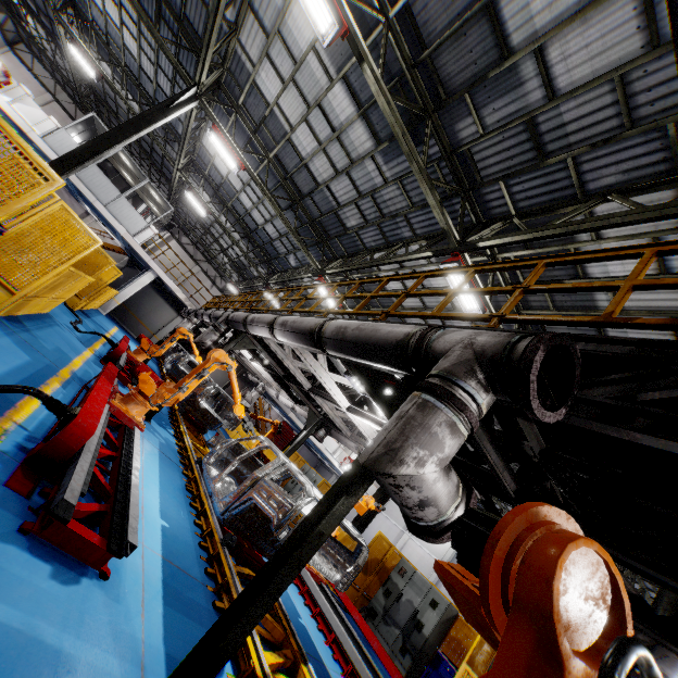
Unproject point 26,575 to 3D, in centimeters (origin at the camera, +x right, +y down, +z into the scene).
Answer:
(-236, 179, 263)

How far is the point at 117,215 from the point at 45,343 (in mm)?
16145

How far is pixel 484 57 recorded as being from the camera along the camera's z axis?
251 inches

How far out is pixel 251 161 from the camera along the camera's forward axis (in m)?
15.0

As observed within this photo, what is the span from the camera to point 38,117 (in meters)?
18.4

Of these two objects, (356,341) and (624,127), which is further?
(624,127)

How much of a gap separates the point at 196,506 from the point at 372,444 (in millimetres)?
5787

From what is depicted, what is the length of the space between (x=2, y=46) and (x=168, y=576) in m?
39.5

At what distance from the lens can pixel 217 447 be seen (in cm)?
782

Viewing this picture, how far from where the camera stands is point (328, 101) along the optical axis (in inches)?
382

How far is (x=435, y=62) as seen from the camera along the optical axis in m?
7.04

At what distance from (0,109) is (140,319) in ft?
42.9

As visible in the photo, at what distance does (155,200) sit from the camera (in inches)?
910

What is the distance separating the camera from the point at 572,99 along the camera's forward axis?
5.89 metres

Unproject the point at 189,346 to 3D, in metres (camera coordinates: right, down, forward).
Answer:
(-14.54, 0.70, 34.01)

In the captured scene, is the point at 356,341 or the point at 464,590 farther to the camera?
the point at 356,341

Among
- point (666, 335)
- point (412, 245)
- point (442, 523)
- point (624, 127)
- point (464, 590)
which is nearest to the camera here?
point (464, 590)

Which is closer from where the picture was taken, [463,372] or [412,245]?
[463,372]

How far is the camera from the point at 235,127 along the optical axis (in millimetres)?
12888

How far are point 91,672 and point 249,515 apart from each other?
340cm

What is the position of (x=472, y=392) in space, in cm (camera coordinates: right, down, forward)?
(93, 38, 241)

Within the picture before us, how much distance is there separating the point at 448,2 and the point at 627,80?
332 cm

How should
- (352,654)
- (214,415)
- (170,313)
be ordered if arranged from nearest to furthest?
(352,654)
(214,415)
(170,313)
